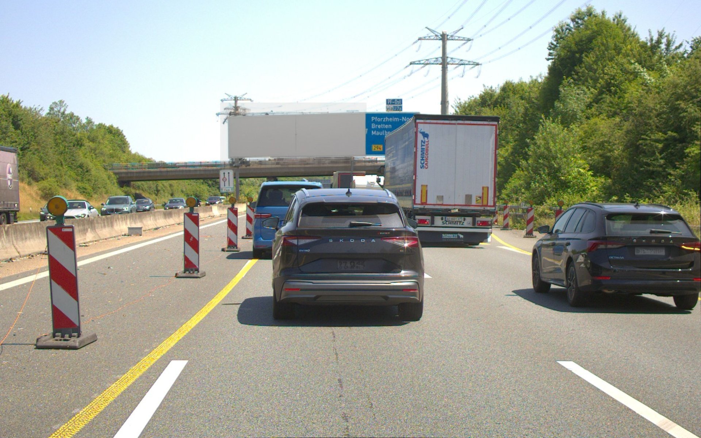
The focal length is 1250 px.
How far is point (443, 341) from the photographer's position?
13.3 meters

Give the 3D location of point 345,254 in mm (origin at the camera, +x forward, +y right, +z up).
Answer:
(13987, -28, -447)

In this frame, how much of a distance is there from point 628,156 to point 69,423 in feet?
181

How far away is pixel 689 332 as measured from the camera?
574 inches

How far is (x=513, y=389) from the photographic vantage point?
1004 cm

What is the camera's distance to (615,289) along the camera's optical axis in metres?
16.1

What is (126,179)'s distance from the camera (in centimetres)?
1262

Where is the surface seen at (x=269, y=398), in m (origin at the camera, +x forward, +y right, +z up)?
(9.42, -0.59, -1.38)

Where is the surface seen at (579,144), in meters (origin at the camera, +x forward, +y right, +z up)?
(65.32, 12.10, 3.64)

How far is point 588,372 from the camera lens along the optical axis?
1097 centimetres

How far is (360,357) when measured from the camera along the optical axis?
11.8 metres

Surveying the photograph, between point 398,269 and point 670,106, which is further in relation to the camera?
point 670,106

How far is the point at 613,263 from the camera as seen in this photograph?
16.0 metres

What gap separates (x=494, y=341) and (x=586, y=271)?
14.0ft

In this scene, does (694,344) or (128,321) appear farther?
(128,321)

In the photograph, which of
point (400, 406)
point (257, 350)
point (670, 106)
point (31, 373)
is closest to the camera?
point (400, 406)

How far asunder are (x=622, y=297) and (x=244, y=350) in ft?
19.5

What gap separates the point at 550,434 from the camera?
320 inches

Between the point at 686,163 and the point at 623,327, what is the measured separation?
40.3m

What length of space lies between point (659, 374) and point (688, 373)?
1.08ft

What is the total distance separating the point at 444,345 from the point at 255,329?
250 centimetres

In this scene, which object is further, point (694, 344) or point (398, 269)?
point (398, 269)

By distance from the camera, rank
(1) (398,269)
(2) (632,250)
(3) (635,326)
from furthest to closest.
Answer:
(2) (632,250)
(3) (635,326)
(1) (398,269)
